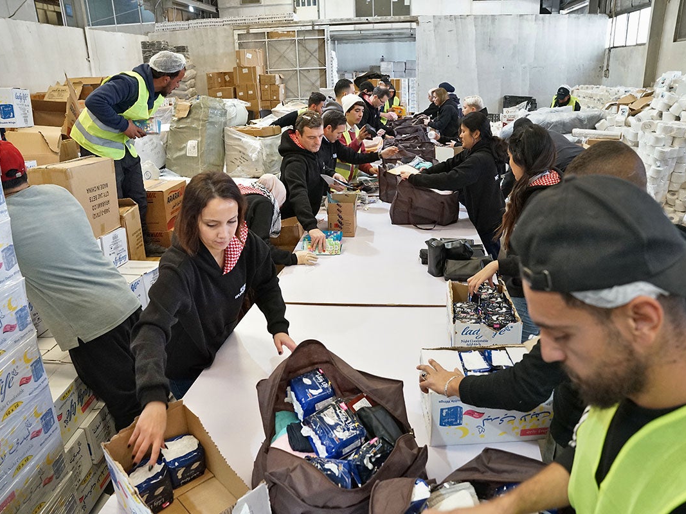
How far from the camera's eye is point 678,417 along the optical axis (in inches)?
25.6

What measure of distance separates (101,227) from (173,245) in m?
1.55

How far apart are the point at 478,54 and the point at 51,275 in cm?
1202

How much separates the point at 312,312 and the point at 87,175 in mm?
1664

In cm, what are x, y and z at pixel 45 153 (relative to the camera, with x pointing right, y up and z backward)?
(-247, 87, -417)

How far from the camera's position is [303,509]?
39.7 inches

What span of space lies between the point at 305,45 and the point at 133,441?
11.8 metres

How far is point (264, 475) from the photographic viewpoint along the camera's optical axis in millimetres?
1081

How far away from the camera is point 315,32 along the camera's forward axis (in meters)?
11.5

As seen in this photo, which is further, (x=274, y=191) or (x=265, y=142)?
(x=265, y=142)

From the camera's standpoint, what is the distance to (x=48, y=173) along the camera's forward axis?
272 centimetres

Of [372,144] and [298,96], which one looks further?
[298,96]

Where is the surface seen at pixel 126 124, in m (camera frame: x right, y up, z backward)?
(-1.52, 0.93, -3.53)

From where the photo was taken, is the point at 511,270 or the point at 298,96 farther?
the point at 298,96

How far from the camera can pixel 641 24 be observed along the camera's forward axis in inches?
401

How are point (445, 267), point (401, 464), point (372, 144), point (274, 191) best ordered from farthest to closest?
point (372, 144)
point (274, 191)
point (445, 267)
point (401, 464)

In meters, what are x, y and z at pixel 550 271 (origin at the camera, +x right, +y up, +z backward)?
(0.27, -0.02, -0.64)

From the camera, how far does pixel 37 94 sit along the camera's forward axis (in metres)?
6.76

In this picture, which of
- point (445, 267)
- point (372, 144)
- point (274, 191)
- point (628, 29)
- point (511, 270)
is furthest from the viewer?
point (628, 29)

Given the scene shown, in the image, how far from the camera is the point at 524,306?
236 centimetres

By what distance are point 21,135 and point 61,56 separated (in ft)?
18.1

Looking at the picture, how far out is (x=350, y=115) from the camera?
16.3ft

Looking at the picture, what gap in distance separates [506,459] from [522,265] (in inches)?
26.7
